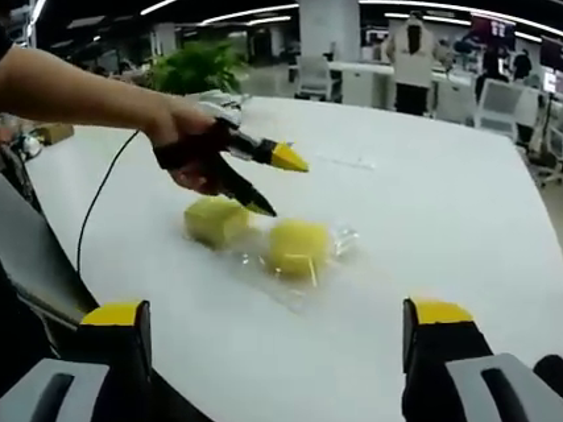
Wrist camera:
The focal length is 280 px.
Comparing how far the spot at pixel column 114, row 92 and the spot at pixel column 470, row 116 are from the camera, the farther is the spot at pixel column 470, row 116.
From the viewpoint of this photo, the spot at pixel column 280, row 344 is 271 millimeters away.
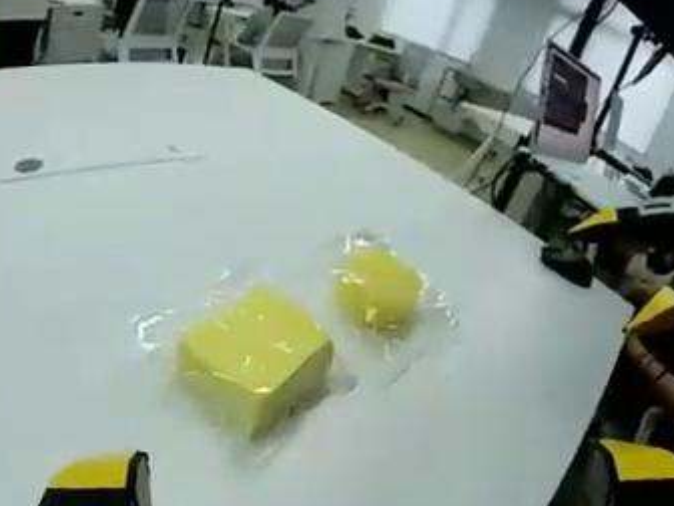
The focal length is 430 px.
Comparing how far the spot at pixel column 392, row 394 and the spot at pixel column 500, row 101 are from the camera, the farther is the spot at pixel column 500, row 101.
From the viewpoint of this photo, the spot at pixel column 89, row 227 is 364 millimeters away.
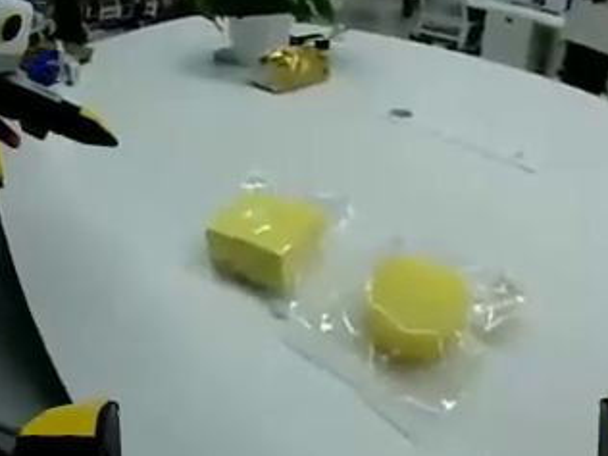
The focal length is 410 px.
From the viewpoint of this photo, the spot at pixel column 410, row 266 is 295 millimeters away.
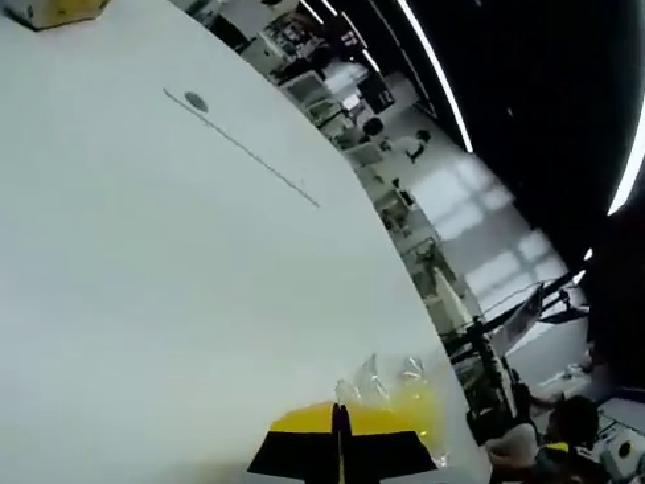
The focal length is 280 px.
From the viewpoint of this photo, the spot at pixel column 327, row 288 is 302 millimeters away.
